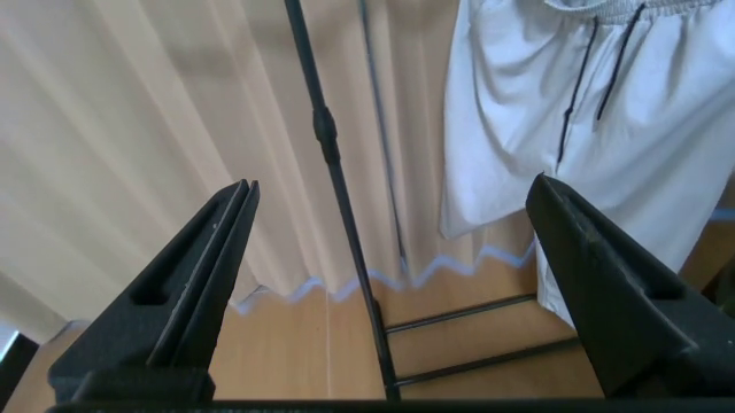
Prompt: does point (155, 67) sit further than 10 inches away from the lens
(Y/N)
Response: Y

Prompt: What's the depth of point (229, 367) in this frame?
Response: approx. 46.3 inches

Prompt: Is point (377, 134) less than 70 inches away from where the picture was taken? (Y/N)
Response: Y

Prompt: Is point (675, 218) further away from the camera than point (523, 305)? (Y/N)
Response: N

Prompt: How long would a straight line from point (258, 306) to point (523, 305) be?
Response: approx. 34.1 inches

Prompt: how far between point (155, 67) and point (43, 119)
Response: approx. 11.2 inches

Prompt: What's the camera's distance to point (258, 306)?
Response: approx. 51.4 inches

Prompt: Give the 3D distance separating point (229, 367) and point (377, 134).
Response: approx. 34.3 inches

